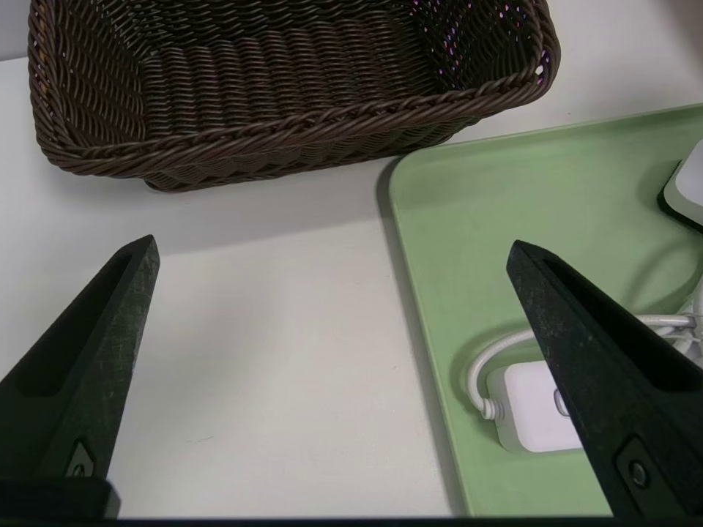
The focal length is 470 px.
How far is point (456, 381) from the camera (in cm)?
29.4
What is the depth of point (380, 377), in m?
0.301
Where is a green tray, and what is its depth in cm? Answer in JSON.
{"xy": [557, 187], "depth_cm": 33.7}
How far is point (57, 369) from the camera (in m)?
0.076
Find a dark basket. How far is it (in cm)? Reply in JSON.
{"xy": [199, 94], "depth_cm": 37.2}
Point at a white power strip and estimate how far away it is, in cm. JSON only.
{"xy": [534, 425], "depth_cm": 25.5}
